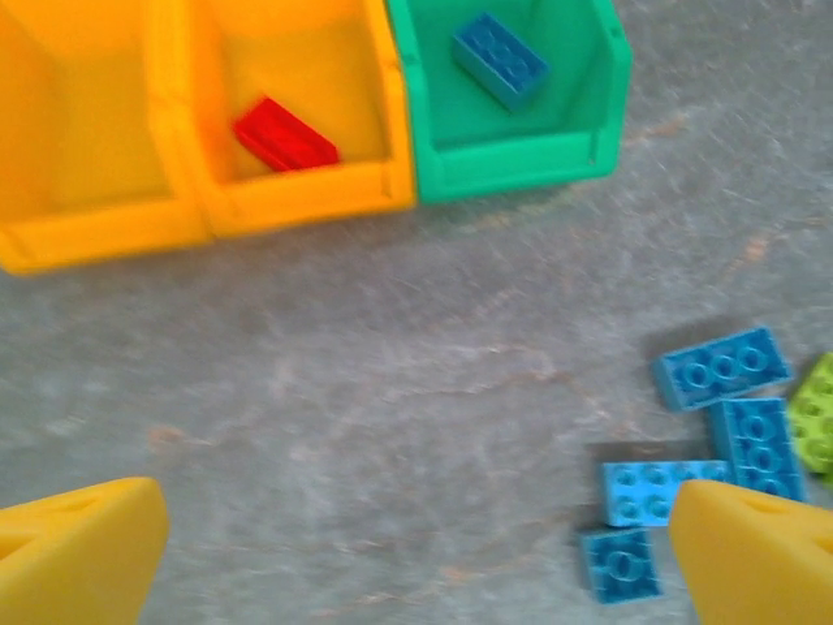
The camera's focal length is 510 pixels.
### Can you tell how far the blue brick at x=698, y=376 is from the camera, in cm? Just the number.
28

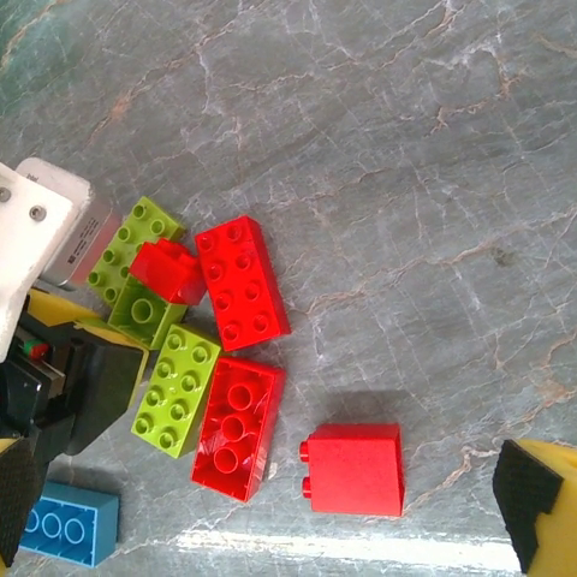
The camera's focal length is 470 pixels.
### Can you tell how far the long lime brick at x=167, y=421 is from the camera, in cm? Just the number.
25

